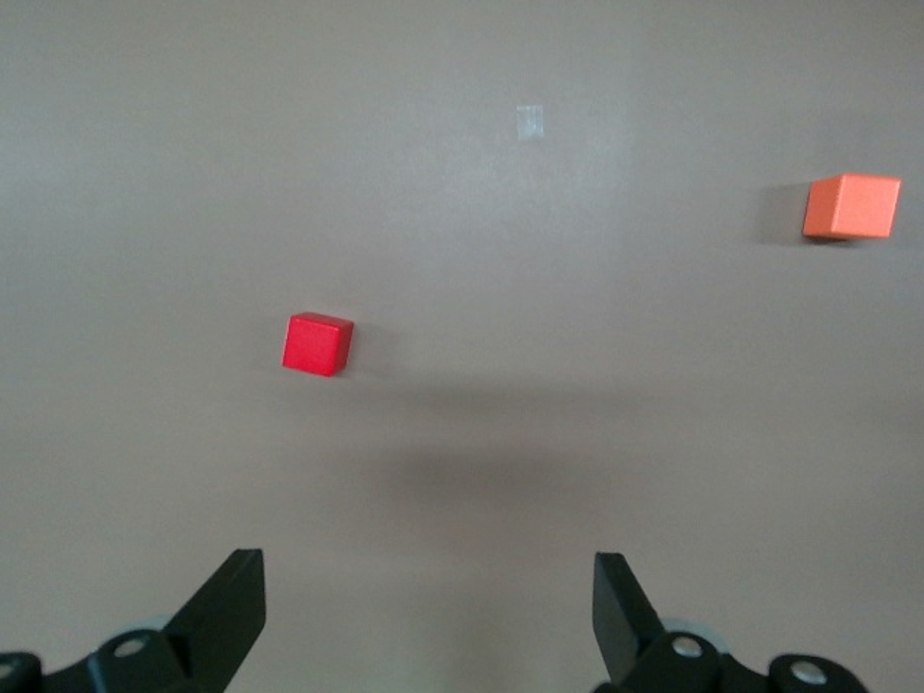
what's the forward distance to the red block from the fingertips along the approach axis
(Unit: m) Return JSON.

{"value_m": 0.349}

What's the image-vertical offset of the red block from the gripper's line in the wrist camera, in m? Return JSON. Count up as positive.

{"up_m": 0.039}

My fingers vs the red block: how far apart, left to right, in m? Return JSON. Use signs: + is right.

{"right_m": -0.125}

